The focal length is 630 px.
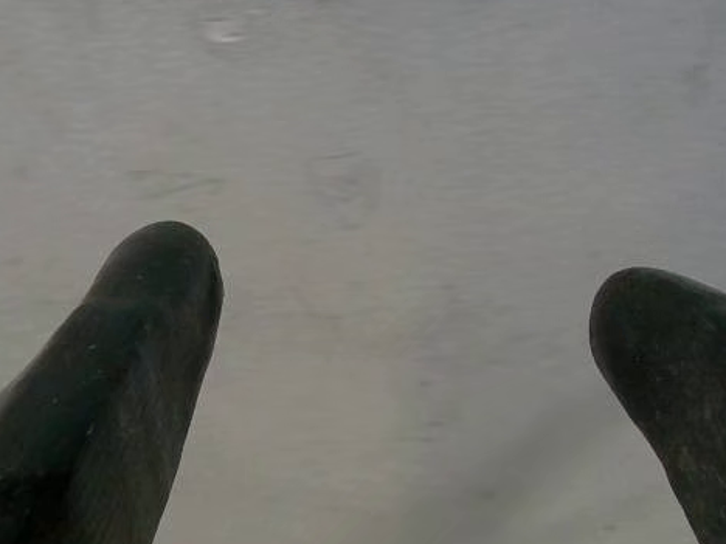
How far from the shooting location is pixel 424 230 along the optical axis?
28.0 centimetres

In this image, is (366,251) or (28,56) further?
(366,251)

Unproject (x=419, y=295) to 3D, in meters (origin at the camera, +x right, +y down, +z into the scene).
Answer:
(0.027, 0.011, 0.306)

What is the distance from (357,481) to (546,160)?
0.265 metres

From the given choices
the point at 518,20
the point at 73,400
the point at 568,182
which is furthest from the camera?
the point at 568,182

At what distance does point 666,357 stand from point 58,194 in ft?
0.920

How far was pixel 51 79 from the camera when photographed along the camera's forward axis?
0.823 ft

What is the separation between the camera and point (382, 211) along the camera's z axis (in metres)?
0.277

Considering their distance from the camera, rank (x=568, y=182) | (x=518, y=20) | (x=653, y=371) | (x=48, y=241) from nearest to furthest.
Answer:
(x=653, y=371), (x=518, y=20), (x=568, y=182), (x=48, y=241)

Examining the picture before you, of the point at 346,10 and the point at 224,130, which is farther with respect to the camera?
the point at 224,130

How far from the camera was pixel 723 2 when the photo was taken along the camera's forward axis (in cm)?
20.1

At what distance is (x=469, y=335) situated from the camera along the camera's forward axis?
319 mm

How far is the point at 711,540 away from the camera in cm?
7.5

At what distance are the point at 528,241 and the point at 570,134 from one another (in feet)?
0.179

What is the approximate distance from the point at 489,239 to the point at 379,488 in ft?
0.730

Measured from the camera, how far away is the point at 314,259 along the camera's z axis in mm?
300

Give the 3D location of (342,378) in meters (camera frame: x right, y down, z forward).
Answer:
(-0.012, 0.059, 0.354)

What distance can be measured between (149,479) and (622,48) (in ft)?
0.690

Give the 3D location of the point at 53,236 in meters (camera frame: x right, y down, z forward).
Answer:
(-0.153, -0.018, 0.309)

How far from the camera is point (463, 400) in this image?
354 mm

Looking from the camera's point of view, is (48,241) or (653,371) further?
(48,241)

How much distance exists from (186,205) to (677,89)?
208 millimetres

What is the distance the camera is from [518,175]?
0.841 feet
